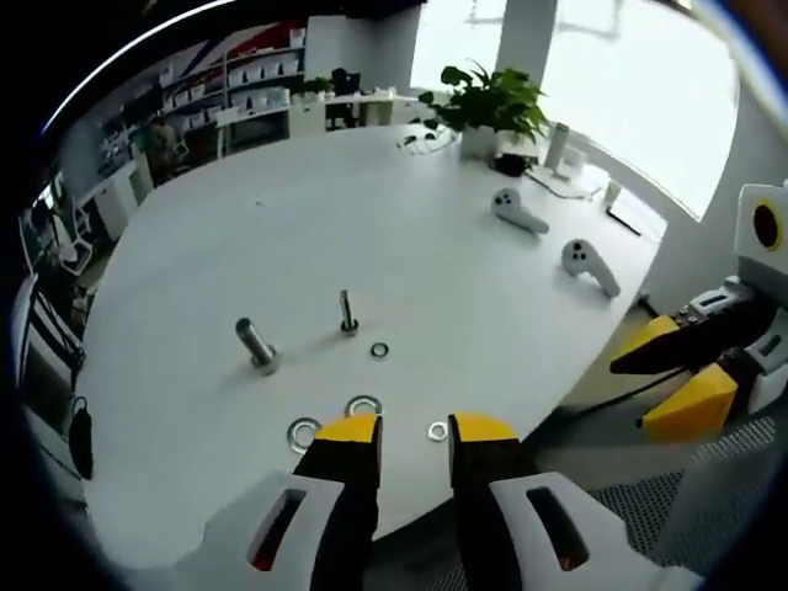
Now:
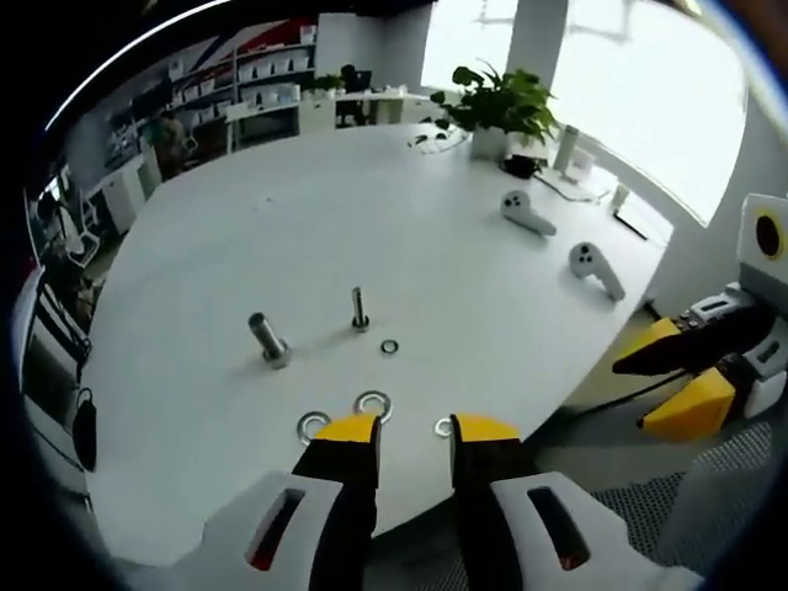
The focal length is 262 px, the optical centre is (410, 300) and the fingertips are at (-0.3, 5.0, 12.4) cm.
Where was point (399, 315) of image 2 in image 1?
[390, 317]
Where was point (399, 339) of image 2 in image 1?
[389, 341]
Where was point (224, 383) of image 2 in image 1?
[216, 390]
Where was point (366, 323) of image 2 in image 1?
[355, 326]
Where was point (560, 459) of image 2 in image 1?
[559, 460]
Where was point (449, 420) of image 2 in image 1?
[445, 422]
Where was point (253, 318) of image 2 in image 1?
[239, 323]
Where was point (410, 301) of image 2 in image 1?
[400, 302]
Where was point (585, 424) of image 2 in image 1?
[584, 424]
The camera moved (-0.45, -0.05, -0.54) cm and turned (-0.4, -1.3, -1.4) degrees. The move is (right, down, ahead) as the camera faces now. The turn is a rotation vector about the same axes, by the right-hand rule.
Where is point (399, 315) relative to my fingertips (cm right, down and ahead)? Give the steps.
Match in image 1: (390, 317)
Lens distortion: small
With the camera's turn undone = (390, 317) rotated by (0.4, 1.3, 1.4) degrees = (396, 315)
Shift in x = 396 - 399 = -3 px, too small to triangulate
Estimated depth ≈ 30.8 cm
Right of the camera = (x - centre x) × depth / focal length = (399 - 410) × 30.8 / 262 = -1.3 cm
Down from the camera = (y - centre y) × depth / focal length = (315 - 300) × 30.8 / 262 = 1.8 cm
From the fingertips = (right, down, depth) - fingertips = (-1.3, 1.8, 30.8) - (-0.3, 5.0, 12.4) = (-1.0, -3.2, 18.4) cm
If I closed now, would that point be between the fingertips? no
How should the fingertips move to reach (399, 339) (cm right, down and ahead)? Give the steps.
Match in image 1: (389, 341)
Lens distortion: small
With the camera's turn undone = (389, 341) rotated by (0.4, 1.3, 1.4) degrees = (394, 339)
Shift in x = 394 - 399 = -5 px, too small to triangulate
Estimated depth ≈ 28.7 cm
Right of the camera = (x - centre x) × depth / focal length = (399 - 410) × 28.7 / 262 = -1.2 cm
Down from the camera = (y - centre y) × depth / focal length = (339 - 300) × 28.7 / 262 = 4.3 cm
From the fingertips = (right, down, depth) - fingertips = (-1.2, 4.3, 28.7) - (-0.3, 5.0, 12.4) = (-0.9, -0.7, 16.3) cm
If I closed now, would that point be between the fingertips? no
